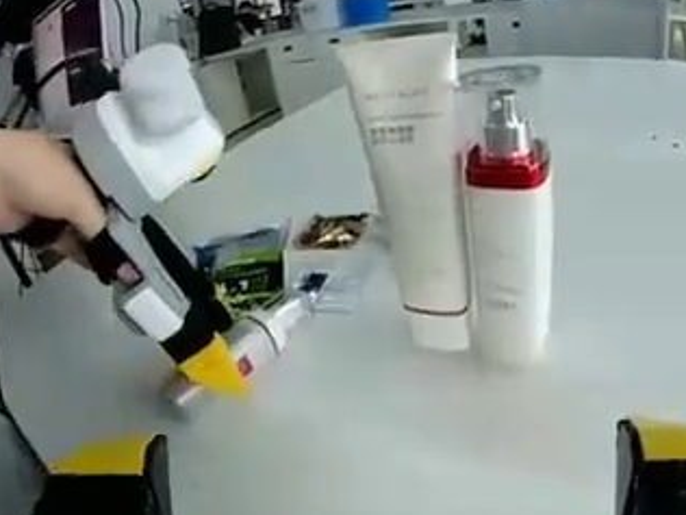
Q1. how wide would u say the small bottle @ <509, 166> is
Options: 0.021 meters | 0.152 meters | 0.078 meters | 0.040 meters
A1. 0.040 meters

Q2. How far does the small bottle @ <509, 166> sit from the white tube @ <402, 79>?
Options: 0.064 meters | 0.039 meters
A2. 0.064 meters

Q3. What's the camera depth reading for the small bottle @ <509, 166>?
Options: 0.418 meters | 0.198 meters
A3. 0.198 meters

